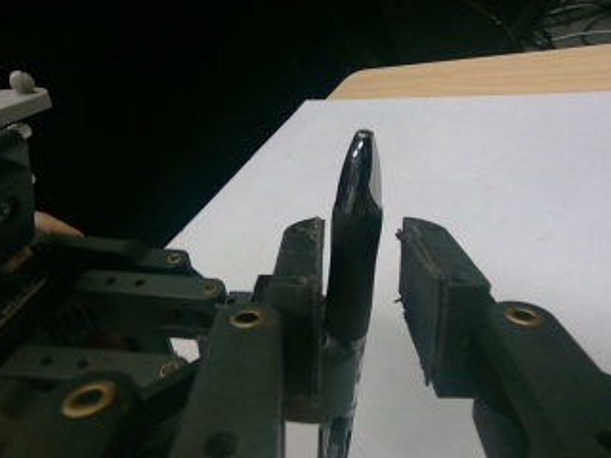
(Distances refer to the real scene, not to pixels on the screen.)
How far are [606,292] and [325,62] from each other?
4.629 feet

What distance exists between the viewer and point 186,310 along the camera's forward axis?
13.9 cm

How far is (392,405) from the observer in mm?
227

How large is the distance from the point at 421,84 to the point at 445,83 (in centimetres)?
3.1

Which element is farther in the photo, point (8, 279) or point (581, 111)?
point (581, 111)

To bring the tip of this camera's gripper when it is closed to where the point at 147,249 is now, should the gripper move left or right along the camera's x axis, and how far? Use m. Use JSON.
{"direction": "left", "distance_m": 0.074}

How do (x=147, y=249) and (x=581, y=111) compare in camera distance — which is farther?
(x=581, y=111)

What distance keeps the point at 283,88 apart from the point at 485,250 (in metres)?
1.28

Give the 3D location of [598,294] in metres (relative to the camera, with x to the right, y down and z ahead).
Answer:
(0.151, 0.034, 0.205)

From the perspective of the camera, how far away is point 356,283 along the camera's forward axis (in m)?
0.09

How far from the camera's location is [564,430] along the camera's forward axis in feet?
0.15

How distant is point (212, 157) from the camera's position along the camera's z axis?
4.195ft

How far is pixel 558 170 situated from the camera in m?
0.27

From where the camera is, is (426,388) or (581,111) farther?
(581,111)

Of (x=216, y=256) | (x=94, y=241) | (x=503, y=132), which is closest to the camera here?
(x=94, y=241)

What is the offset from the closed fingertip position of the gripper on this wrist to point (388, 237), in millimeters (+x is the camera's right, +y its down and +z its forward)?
(49, 0, 201)

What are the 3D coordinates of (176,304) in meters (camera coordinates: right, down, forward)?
(-0.042, 0.025, 0.138)

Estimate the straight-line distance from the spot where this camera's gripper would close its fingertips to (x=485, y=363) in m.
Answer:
0.05

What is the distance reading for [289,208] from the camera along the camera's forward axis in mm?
412

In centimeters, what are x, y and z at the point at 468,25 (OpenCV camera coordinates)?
(52.5, -65.3, 129.9)

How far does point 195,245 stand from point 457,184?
284 millimetres

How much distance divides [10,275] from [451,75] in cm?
44.5

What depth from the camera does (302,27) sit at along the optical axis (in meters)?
1.41

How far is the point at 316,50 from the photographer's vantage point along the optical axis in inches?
56.93

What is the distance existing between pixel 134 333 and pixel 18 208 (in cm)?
5.4

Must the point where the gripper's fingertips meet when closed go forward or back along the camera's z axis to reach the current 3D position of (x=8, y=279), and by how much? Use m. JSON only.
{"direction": "forward", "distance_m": 0.024}

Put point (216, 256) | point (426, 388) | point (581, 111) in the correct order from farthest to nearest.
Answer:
1. point (216, 256)
2. point (581, 111)
3. point (426, 388)
